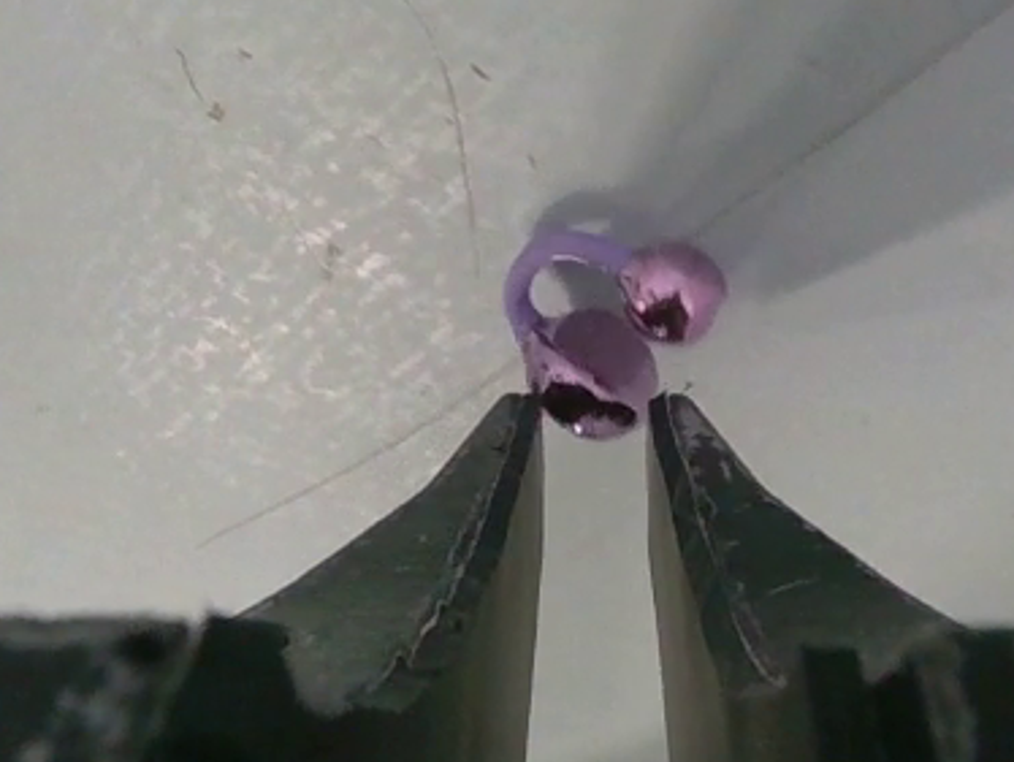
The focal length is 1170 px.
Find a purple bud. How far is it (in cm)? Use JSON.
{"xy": [671, 277], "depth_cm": 14.8}
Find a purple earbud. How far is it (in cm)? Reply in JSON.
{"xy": [592, 372], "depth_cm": 15.1}
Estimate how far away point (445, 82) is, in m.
0.139
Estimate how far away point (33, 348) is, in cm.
19.4
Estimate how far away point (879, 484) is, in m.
0.173
